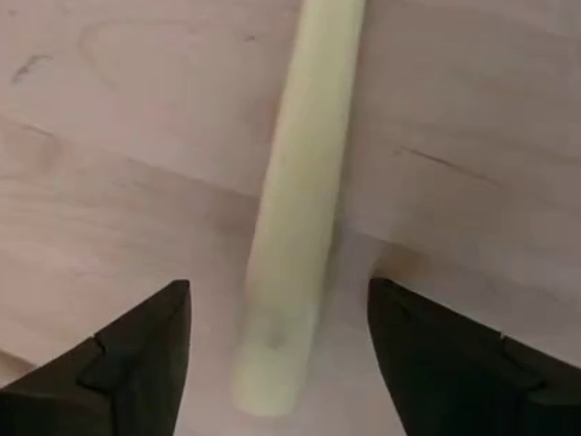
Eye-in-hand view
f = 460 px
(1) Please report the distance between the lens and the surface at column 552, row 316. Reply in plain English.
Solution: It's roughly 0.101 metres from the lens.
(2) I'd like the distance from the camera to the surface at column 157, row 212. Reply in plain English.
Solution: 0.111 metres from the camera.
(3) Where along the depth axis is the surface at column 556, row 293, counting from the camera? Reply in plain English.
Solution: The depth is 0.099 metres.
